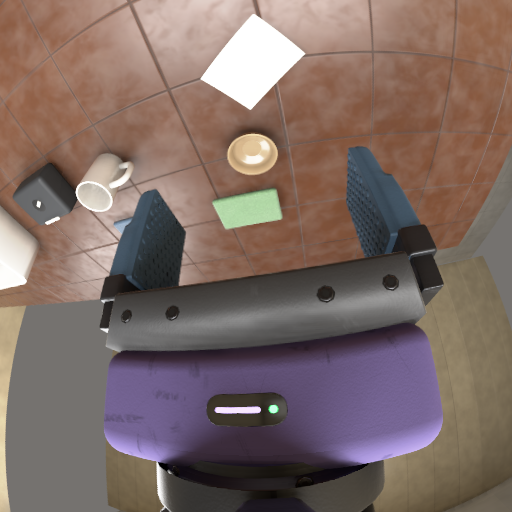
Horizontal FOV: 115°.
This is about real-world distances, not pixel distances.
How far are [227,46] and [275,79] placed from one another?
0.083m

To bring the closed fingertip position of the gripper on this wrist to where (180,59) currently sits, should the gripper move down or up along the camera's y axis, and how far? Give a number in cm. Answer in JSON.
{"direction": "up", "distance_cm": 23.6}

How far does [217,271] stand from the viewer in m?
0.734

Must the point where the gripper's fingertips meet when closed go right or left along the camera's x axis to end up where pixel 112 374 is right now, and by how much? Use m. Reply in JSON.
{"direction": "left", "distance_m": 0.043}

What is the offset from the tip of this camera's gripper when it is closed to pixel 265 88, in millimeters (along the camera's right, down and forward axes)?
(14, -207, 182)

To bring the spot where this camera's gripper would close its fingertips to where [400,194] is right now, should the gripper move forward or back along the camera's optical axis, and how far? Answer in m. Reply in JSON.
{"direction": "back", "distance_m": 0.045}

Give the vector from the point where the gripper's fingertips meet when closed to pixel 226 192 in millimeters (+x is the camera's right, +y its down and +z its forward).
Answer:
(-57, -92, 356)

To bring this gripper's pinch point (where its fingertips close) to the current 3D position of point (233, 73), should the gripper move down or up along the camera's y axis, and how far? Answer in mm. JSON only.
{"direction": "up", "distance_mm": 220}

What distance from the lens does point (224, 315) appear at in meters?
0.066

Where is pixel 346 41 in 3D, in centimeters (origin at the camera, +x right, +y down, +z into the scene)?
(12.3, -29.2, 24.4)

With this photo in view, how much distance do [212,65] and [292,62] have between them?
109 millimetres

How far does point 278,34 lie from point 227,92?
11.3 cm

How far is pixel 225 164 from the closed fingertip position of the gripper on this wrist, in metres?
0.331

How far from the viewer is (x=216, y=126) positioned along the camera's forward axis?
362mm

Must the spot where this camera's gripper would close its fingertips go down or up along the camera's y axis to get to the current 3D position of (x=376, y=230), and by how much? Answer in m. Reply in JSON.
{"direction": "down", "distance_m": 0.023}

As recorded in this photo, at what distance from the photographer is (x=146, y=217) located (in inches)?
4.27

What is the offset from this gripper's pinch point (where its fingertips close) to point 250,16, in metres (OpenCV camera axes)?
(-0.007, -0.270, 0.092)

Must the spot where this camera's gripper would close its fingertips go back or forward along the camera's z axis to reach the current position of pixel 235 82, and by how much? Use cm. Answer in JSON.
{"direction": "forward", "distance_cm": 17.2}

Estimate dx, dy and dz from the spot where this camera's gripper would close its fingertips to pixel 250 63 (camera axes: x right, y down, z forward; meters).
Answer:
(-0.007, -0.228, 0.149)

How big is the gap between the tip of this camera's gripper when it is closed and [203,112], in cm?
29.4
